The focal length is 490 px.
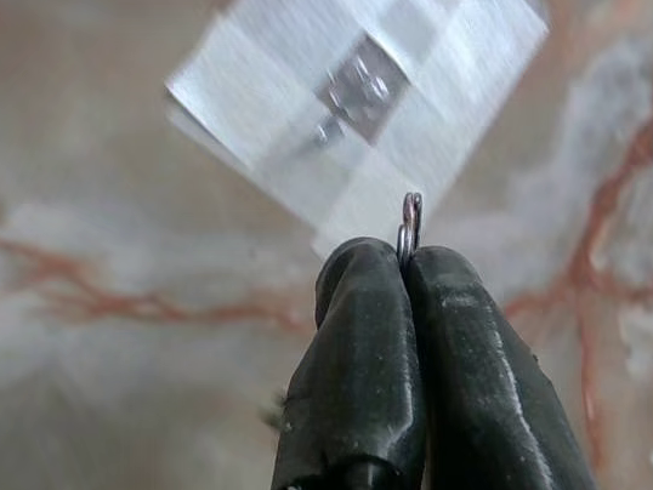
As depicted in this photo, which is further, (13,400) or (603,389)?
(603,389)

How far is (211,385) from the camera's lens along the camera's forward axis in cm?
17.5

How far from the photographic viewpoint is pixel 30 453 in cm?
16.4

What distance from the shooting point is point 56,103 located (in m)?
0.134

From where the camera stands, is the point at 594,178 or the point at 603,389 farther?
the point at 603,389

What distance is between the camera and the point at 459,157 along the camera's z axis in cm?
17.1

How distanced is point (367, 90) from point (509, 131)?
5.7 cm

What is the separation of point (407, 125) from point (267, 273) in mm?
68

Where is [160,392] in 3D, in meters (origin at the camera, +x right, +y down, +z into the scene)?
(-0.057, 0.051, 0.170)

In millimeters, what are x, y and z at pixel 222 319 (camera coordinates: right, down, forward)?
(-36, 25, 168)

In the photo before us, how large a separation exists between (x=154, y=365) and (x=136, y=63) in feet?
0.313

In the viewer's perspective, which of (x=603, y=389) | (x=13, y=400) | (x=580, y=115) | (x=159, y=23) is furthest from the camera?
(x=603, y=389)

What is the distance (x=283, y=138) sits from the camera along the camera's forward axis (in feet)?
0.502

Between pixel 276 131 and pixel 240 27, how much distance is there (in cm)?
3.0

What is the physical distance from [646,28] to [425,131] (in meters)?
0.095

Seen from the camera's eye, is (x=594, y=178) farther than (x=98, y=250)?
Yes

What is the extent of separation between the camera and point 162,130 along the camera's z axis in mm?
143

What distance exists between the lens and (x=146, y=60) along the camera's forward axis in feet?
0.447

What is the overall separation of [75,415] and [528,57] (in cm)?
19.6

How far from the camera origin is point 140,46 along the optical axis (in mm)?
135

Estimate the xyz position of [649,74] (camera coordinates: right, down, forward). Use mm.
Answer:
(125, -66, 183)

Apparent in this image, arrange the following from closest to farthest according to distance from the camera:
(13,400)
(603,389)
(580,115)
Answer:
(13,400) < (580,115) < (603,389)

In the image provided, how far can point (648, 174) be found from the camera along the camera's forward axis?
0.199 m
